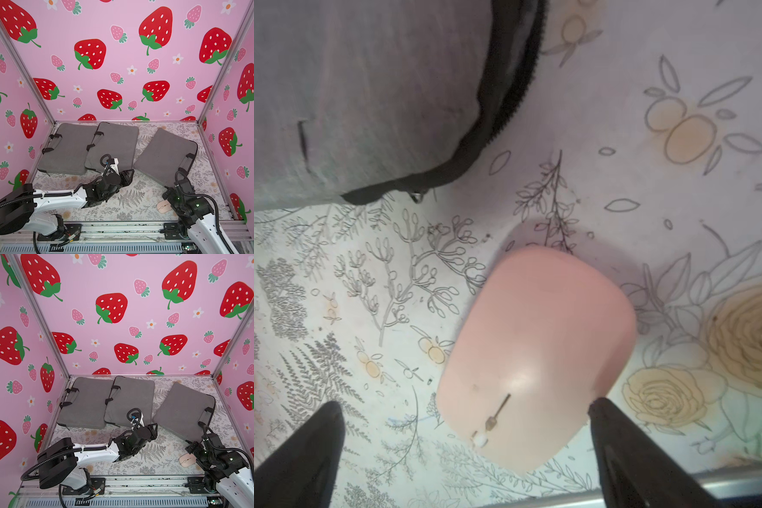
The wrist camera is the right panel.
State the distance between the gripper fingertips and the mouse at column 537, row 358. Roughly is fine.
0.03 m
